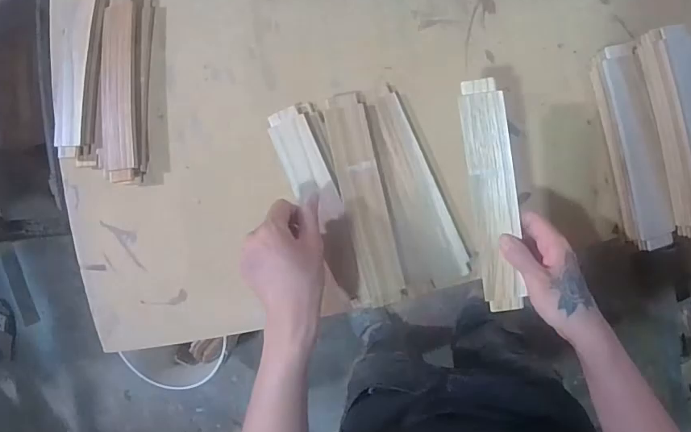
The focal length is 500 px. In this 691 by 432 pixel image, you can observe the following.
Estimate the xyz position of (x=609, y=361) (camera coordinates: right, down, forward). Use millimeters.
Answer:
(239, 143, 402)

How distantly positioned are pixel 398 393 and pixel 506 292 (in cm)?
21.4

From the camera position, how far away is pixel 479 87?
471 millimetres

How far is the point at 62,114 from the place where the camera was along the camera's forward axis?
560 mm

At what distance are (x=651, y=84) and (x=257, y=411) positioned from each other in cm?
54.2

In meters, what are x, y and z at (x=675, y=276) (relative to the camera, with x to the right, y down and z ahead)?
(0.958, 0.205, 1.225)

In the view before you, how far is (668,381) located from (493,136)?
4.330 ft

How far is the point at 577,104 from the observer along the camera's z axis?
1.803 feet

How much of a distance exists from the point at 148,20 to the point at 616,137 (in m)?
0.607

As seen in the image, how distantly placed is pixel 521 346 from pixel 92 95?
75.4 cm

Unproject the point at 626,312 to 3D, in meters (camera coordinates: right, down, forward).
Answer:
(0.826, 0.311, 1.297)

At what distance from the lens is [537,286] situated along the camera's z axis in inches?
17.38

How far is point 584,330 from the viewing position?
0.414m

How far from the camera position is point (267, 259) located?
1.501 feet

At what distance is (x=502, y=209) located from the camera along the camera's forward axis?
47.8cm

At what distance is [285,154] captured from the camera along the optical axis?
56.1 centimetres

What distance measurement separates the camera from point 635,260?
1.274 meters

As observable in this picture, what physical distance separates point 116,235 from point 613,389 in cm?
59.6
